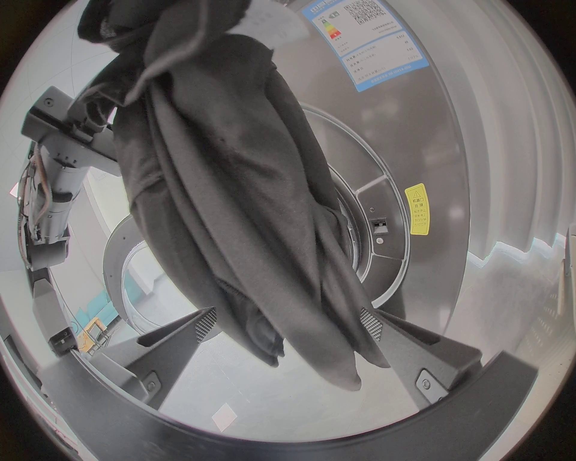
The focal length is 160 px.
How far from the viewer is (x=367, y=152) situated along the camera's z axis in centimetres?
12.9

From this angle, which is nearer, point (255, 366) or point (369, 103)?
point (369, 103)

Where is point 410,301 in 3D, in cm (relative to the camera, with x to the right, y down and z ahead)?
(18.2, 10.6, 18.2)

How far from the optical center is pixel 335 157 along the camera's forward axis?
15.5cm

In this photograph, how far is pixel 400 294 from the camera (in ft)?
0.619

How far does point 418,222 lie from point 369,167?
0.247 ft

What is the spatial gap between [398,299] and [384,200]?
159mm

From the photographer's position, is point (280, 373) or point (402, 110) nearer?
point (402, 110)

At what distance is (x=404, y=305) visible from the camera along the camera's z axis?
7.57 inches

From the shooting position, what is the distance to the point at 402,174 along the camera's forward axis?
118 mm

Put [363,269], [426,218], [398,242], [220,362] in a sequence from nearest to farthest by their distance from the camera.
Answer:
1. [426,218]
2. [398,242]
3. [363,269]
4. [220,362]

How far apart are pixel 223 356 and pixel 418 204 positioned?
912mm

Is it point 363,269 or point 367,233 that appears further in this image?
point 363,269

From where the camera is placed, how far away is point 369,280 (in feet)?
0.730

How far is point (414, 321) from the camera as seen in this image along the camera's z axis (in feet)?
0.635

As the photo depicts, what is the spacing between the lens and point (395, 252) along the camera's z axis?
0.550 ft

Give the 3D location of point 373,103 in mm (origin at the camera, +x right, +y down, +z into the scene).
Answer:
(72, -107, 99)

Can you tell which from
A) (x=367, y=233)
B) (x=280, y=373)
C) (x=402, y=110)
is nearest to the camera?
(x=402, y=110)

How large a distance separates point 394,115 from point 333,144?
67 mm

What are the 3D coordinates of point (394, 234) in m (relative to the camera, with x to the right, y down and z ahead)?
(0.121, 0.005, 0.157)

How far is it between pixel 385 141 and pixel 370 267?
0.167 m

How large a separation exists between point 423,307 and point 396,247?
12.0 centimetres

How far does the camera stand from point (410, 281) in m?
0.168
